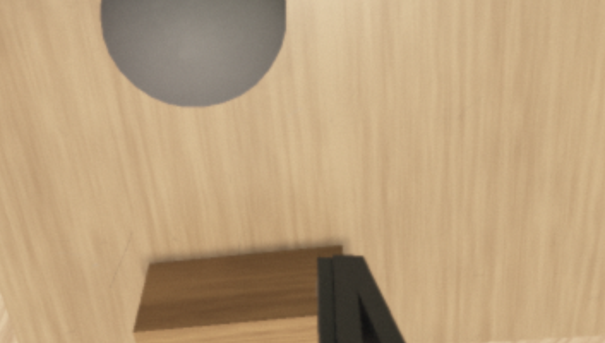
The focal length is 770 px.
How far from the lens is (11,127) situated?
338 millimetres

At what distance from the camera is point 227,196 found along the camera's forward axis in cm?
36.0

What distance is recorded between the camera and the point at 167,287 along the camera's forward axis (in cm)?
36.6

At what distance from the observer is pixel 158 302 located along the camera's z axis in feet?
1.174

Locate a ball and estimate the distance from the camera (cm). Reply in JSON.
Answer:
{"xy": [194, 14], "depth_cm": 24.2}

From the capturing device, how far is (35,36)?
1.030 ft

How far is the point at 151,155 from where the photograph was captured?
34.7 centimetres

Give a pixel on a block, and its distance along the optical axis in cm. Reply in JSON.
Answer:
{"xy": [230, 328], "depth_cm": 34.3}
